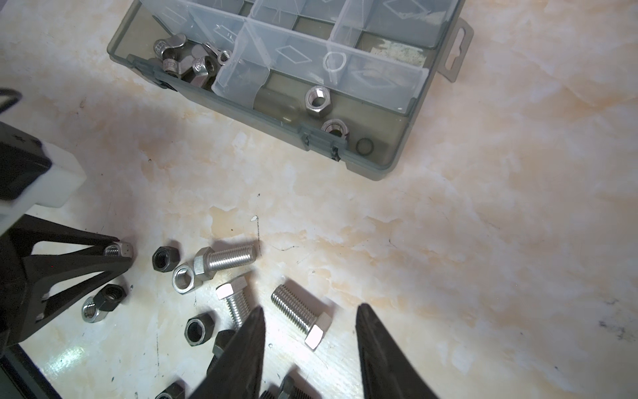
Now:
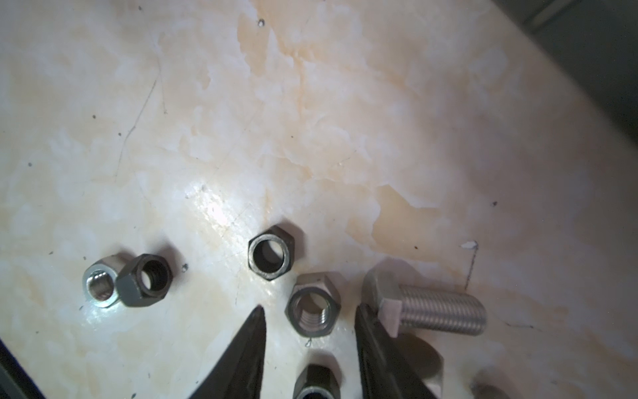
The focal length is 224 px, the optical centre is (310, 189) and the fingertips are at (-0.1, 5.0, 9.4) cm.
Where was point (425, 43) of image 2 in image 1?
[213, 142]
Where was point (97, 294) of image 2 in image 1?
[87, 315]
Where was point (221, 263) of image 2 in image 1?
[148, 277]
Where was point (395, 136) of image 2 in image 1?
[211, 183]
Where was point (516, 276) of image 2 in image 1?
[278, 224]
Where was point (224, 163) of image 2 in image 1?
[143, 226]
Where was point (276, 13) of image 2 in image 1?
[155, 154]
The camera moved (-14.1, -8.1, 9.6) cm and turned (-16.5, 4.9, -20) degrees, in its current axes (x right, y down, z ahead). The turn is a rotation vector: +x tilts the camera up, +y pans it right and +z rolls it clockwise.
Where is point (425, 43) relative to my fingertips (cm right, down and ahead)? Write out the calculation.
In image 1: (213, 142)
Lens distortion: small
Corrected for the turn = (213, 142) rotated by (16.5, -4.9, 20) degrees = (213, 24)
Disparity in x = 213 - 425 = -212 px
Pixels from centre = 213 - 310 = -97 px
Depth = (focal length * move right - pixels from centre * move ahead) / disparity = (224 * (-14.1) - (-97) * 9.6) / (-212) = (-3158.4 - (-931.2)) / (-212) = -2227.2 / (-212) = 10.5 cm
Right of the camera: about 5.4 cm
Down from the camera: about -6.4 cm
Offset = (right, down, depth) - fingertips = (5.4, -6.4, 10.5) - (-0.1, 5.0, 9.4) = (5.5, -11.4, 1.1) cm
Would closing now pinch that exact spot? no
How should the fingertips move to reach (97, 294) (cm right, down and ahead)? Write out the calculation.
In image 1: (87, 315)
Lens distortion: small
Corrected for the turn = (87, 315) rotated by (16.5, -4.9, 20) degrees = (42, 164)
Disparity in y = 164 - 294 = -130 px
Pixels from centre = 164 - 189 = -25 px
Depth = (focal length * move down - pixels from centre * move ahead) / disparity = (224 * (-8.1) - (-25) * 9.6) / (-130) = (-1814.4 - (-240)) / (-130) = -1574.4 / (-130) = 12.1 cm
Right of the camera: about -11.5 cm
Down from the camera: about 5.3 cm
Offset = (right, down, depth) - fingertips = (-11.5, 5.3, 12.1) - (-0.1, 5.0, 9.4) = (-11.4, 0.3, 2.7) cm
Would closing now pinch that exact spot? no
